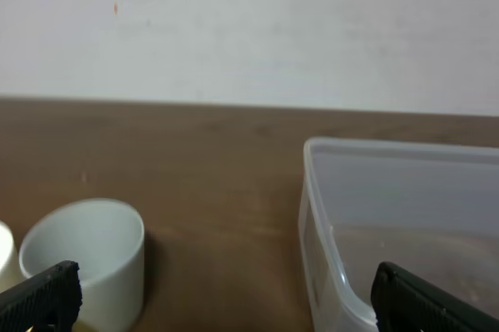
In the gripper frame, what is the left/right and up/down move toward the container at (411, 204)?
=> right by 19.6 cm; down by 9.7 cm
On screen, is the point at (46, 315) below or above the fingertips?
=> below
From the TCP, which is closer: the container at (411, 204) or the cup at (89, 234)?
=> cup
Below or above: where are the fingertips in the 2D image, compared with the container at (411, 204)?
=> below
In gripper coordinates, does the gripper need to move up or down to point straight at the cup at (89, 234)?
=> down
